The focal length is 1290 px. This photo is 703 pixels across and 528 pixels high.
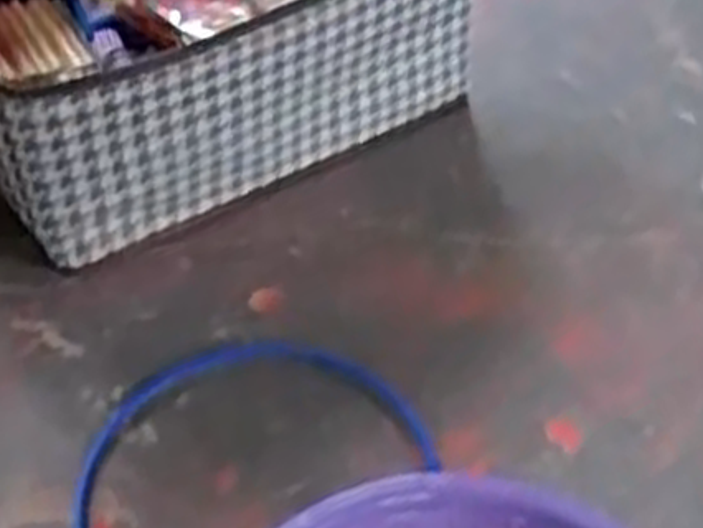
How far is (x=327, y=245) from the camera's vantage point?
109.2 cm

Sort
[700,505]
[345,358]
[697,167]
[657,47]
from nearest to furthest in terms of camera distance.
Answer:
1. [700,505]
2. [345,358]
3. [697,167]
4. [657,47]

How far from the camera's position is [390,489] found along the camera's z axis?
76.6 centimetres

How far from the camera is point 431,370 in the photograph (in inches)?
39.41

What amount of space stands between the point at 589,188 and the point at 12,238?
50.5 centimetres

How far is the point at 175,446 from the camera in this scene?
915mm

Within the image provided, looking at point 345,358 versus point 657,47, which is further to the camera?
point 657,47

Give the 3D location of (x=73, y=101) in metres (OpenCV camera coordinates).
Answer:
(-0.200, -0.117, 0.935)

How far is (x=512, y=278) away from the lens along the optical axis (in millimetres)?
1075

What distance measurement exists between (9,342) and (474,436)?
361 mm

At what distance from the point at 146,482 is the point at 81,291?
8.17 inches

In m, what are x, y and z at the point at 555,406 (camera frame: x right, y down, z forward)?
(0.154, 0.108, 0.967)

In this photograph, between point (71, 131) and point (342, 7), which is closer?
point (71, 131)

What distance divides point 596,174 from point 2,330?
53.8 centimetres

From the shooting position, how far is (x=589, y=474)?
0.931 meters

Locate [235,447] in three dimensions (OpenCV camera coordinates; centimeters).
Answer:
(-8.1, 12.8, 90.3)

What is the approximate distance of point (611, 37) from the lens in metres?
1.343

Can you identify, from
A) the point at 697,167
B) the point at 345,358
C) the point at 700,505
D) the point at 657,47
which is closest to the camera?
the point at 700,505

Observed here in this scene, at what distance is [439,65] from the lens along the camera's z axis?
119.3 cm

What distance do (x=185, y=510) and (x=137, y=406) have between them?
0.106m

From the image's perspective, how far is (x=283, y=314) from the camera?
102.3cm

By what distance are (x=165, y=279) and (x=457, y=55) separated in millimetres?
358
